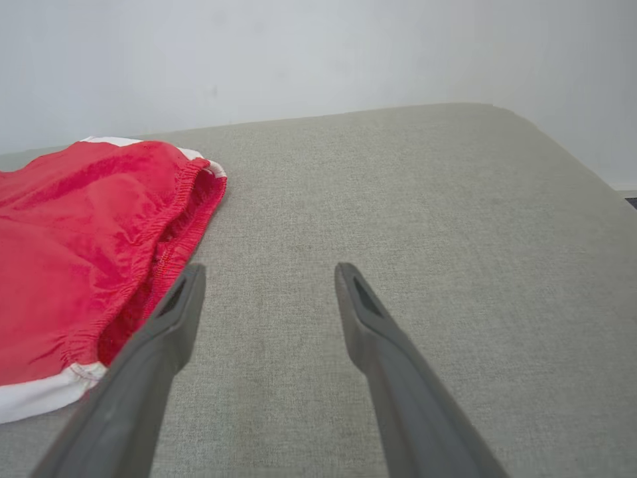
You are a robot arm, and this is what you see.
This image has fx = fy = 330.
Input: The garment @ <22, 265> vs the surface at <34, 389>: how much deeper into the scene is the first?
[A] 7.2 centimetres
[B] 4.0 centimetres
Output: [A] 7.2 centimetres
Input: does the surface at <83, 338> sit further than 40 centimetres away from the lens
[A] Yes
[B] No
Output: [B] No
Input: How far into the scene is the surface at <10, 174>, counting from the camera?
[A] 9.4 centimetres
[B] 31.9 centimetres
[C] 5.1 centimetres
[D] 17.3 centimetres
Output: [B] 31.9 centimetres
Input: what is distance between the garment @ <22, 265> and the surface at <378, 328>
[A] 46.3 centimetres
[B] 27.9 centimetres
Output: [B] 27.9 centimetres
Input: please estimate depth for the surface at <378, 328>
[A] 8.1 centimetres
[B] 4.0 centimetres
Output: [A] 8.1 centimetres
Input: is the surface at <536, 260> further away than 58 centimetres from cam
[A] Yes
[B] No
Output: [B] No
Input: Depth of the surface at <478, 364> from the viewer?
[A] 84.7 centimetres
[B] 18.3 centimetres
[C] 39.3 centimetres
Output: [B] 18.3 centimetres
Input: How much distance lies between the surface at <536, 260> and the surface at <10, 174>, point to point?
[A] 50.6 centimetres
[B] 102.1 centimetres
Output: [A] 50.6 centimetres
